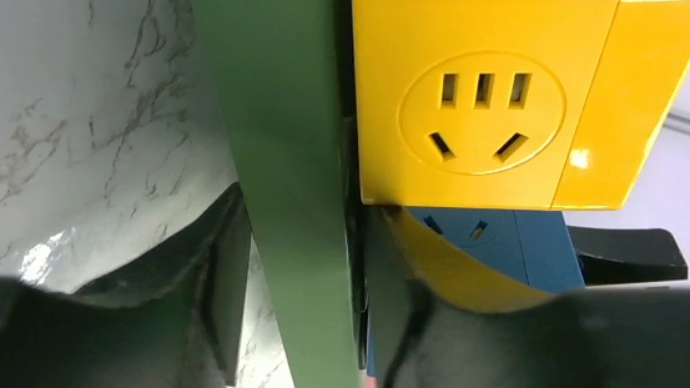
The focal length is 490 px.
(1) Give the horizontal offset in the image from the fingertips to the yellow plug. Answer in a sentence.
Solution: The side offset from the fingertips to the yellow plug works out to 38 millimeters right.
